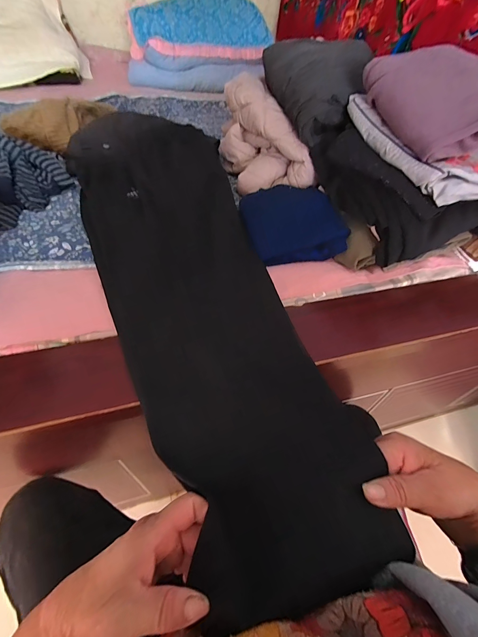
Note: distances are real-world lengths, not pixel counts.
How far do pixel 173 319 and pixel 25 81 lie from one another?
1.375 meters

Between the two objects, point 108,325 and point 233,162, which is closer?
point 108,325

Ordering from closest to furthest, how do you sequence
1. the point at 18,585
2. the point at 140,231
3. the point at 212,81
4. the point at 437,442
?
the point at 18,585 → the point at 140,231 → the point at 437,442 → the point at 212,81

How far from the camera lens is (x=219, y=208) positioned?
0.666 m

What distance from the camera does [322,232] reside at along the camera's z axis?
1.815 feet

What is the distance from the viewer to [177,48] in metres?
1.175

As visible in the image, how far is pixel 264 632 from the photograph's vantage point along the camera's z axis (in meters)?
0.199

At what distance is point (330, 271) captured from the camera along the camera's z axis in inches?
22.28

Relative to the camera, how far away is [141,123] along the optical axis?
77.4cm

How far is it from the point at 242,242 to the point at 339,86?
0.350 meters

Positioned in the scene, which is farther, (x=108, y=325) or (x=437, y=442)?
(x=437, y=442)

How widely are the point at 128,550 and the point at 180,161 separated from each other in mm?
741

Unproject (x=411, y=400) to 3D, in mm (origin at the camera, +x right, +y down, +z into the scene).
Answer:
(671, 317, 1154)

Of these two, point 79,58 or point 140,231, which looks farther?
point 79,58

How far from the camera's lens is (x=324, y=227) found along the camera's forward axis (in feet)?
1.831

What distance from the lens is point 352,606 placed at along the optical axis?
0.209 metres

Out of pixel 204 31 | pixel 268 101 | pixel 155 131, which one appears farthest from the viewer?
pixel 204 31

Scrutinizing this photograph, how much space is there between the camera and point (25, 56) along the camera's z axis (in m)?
1.116

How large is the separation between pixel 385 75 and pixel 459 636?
2.207 feet

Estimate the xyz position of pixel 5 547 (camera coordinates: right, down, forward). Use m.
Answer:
(-0.332, 0.326, 0.422)

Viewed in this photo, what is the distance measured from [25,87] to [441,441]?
204.4 cm

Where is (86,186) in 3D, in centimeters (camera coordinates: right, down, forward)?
(-33.9, -29.5, 66.3)

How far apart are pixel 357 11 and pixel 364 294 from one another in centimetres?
112.4
